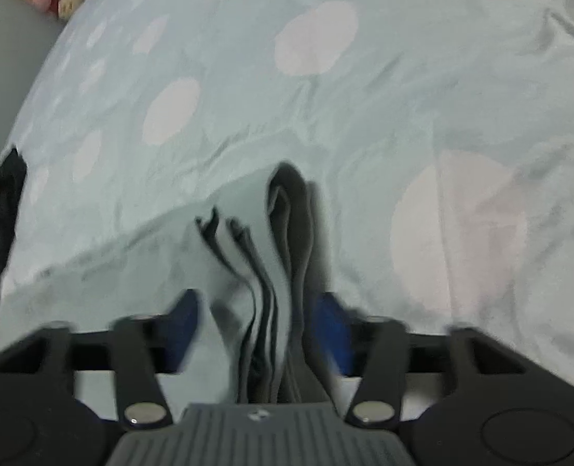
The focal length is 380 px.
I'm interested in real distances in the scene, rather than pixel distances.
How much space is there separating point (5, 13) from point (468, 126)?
234.3 centimetres

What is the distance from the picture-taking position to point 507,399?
2.29 inches

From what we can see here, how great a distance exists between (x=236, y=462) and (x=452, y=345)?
0.06 metres

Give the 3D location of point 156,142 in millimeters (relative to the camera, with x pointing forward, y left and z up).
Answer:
(320, 113, 78)

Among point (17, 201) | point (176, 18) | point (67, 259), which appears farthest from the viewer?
point (17, 201)

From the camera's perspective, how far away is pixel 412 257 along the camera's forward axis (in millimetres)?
167

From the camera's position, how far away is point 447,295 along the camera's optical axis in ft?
0.50

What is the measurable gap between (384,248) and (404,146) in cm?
5.3

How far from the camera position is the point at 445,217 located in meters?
0.16

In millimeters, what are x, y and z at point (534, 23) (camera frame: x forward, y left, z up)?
(155, -137, 108)

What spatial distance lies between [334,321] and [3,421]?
0.08 metres

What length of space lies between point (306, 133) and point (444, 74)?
3.48 inches

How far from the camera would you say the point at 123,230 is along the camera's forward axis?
0.30 metres

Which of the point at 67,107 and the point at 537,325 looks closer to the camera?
the point at 537,325

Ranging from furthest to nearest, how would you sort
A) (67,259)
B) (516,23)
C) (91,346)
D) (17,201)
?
(17,201)
(67,259)
(516,23)
(91,346)

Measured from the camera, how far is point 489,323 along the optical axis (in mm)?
137

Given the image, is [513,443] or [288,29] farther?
[288,29]

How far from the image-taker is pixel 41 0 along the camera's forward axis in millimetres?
1535

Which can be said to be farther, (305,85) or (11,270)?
(11,270)

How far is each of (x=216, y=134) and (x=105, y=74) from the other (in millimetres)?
328

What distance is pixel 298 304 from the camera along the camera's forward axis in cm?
15.6

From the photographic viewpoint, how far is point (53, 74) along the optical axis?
28.57 inches

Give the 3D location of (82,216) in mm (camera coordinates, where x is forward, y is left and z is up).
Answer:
(359, 209, 15)
